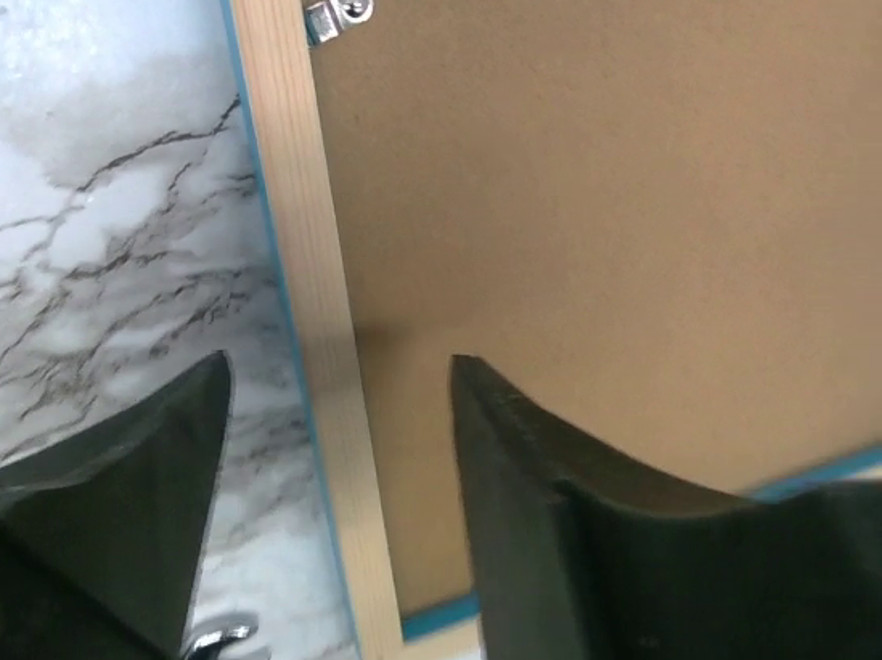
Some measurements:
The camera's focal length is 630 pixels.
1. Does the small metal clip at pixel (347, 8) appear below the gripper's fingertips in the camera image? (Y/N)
N
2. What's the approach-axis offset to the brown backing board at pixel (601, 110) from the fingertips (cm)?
6.6 centimetres
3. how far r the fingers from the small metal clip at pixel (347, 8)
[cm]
8.5 centimetres
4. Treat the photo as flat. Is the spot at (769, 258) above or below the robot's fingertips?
above
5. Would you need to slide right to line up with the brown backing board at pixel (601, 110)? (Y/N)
Y
